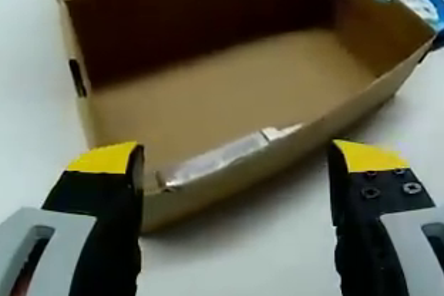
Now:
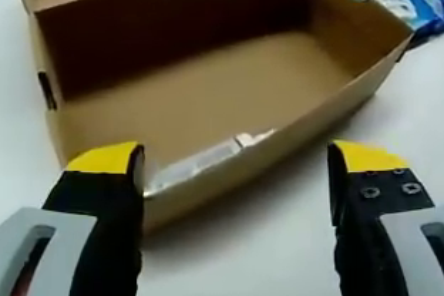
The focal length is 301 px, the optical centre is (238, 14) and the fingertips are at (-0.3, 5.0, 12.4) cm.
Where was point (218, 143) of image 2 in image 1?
[244, 136]
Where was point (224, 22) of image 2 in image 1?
[249, 17]
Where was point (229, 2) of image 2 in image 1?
out of view
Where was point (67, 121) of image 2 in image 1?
[95, 110]
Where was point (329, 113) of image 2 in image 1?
[349, 112]
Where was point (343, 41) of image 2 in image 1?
[366, 41]
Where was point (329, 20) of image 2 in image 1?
[352, 19]
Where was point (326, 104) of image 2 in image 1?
[347, 104]
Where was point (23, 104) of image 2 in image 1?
[49, 93]
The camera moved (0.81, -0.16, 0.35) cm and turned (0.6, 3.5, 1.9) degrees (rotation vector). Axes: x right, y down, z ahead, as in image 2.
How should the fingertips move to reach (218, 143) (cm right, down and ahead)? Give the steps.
Match in image 1: (244, 136)
Lens distortion: too large to triangulate
Depth by eye ≈ 22.6 cm
Right of the camera ≈ -1.6 cm
Down from the camera ≈ 10.3 cm
Offset = (right, down, depth) − fingertips = (-1.6, 10.3, 22.6) − (-0.3, 5.0, 12.4) = (-1.3, 5.3, 10.2) cm
Between the fingers? no
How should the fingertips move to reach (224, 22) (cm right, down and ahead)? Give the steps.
Match in image 1: (249, 17)
Lens distortion: small
With the camera's turn undone = (249, 17) rotated by (-0.6, -3.5, -1.9) degrees = (231, 20)
Parallax in x = 231 − 224 = 7 px, too small to triangulate
Depth by eye ≈ 30.9 cm
Right of the camera = (x − centre x) × depth ÷ focal length = (224 − 238) × 30.9 ÷ 301 = -1.4 cm
Down from the camera = (y − centre y) × depth ÷ focal length = (22 − 14) × 30.9 ÷ 301 = 0.8 cm
Offset = (right, down, depth) − fingertips = (-1.4, 0.8, 30.9) − (-0.3, 5.0, 12.4) = (-1.1, -4.2, 18.5) cm
Between the fingers? no
